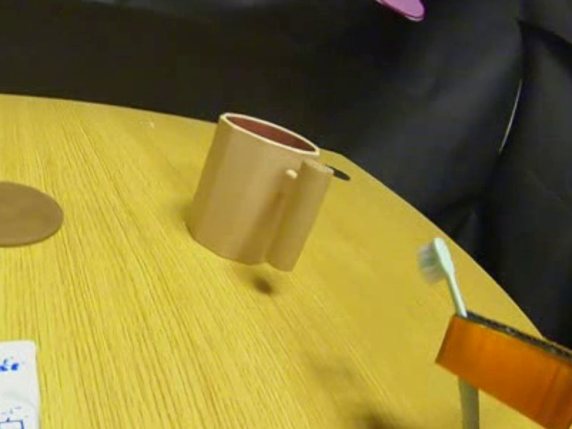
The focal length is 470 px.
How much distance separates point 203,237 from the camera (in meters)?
0.313

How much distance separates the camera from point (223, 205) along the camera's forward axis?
0.299 m

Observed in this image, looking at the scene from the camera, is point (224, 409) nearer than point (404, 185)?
Yes

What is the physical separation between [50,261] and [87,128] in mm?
301

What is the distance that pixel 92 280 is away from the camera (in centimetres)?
22.9

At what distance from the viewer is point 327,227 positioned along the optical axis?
467mm

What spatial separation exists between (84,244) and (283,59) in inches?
22.29

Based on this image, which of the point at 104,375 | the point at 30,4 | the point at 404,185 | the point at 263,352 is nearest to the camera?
the point at 104,375

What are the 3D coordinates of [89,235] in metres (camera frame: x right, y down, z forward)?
(-0.124, 0.014, 0.269)

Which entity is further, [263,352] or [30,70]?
[30,70]

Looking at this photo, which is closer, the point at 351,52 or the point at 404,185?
the point at 351,52

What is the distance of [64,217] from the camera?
0.912ft

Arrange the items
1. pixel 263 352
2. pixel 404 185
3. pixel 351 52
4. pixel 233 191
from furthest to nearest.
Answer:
pixel 404 185
pixel 351 52
pixel 233 191
pixel 263 352

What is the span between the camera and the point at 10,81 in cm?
50.9

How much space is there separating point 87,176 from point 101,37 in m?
0.315

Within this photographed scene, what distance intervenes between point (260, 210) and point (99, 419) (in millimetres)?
182

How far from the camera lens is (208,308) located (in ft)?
0.828

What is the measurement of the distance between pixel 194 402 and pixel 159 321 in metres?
0.057

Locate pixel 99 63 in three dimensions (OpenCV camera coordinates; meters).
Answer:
(-0.227, -0.244, 0.568)

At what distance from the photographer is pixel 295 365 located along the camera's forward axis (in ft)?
0.796

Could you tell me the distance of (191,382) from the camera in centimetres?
19.3

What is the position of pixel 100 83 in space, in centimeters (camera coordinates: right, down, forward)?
(-23.4, -21.5, 58.3)
